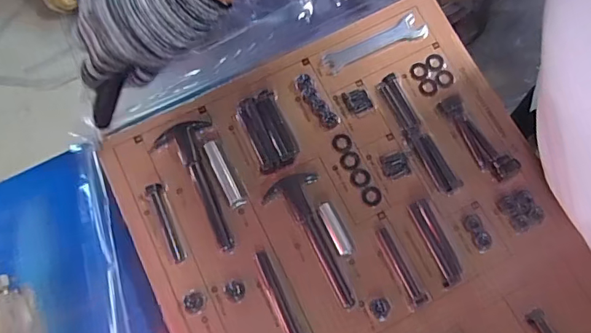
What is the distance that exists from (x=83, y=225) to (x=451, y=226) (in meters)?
0.360

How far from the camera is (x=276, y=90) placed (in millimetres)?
496

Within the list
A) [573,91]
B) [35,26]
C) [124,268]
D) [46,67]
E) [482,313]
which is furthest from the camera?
[35,26]

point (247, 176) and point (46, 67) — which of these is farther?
point (46, 67)

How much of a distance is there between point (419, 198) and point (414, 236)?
3.8cm

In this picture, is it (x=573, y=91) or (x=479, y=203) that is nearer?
(x=573, y=91)

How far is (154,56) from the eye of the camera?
15.97 inches

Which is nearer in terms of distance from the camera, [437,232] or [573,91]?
[573,91]

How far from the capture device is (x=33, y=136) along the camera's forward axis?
1.866 metres

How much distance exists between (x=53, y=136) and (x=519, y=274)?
1.817 metres

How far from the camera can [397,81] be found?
48.8 centimetres

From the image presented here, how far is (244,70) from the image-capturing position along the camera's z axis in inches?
19.84

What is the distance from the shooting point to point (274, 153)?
46.8cm

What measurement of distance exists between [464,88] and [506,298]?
0.705 feet

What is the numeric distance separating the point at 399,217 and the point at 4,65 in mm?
2005

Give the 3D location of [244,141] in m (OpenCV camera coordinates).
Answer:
(-0.049, -0.025, 0.478)

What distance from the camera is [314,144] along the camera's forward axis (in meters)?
0.479

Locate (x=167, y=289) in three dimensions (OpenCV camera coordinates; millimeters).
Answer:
(-116, 113, 455)

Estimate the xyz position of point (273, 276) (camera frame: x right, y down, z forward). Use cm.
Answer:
(-1.9, 10.3, 44.7)

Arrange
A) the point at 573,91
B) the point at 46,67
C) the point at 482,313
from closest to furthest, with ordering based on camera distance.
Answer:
the point at 573,91 → the point at 482,313 → the point at 46,67

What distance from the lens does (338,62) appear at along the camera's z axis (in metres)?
0.494

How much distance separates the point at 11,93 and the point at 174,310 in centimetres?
172.0

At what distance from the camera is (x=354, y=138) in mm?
475
